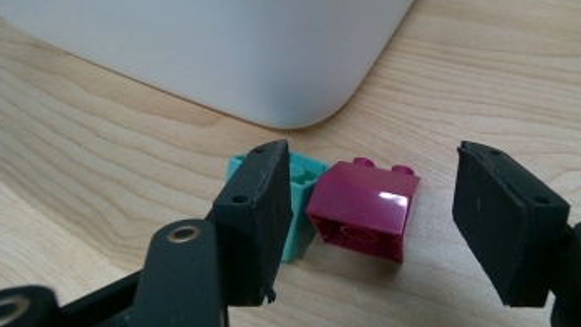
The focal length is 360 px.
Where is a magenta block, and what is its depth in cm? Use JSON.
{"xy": [364, 195], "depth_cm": 10.5}
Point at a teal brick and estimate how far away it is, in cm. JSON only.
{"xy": [308, 168], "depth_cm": 13.6}
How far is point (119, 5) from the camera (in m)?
0.13
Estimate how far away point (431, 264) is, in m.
0.13
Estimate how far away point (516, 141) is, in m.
0.15
